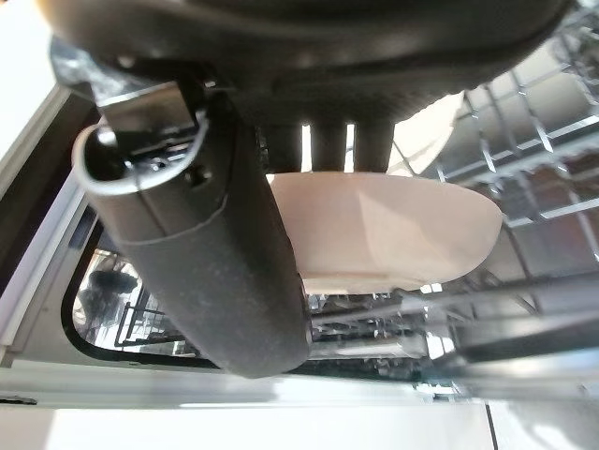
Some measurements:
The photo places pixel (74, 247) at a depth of 155 millimetres.
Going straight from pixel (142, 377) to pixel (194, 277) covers 153 millimetres.
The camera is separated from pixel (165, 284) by 62 millimetres.
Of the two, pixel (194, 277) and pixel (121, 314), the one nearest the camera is pixel (194, 277).
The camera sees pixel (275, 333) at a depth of 84 millimetres.
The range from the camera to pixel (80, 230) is 158 millimetres.
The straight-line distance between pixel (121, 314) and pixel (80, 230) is 56 millimetres.
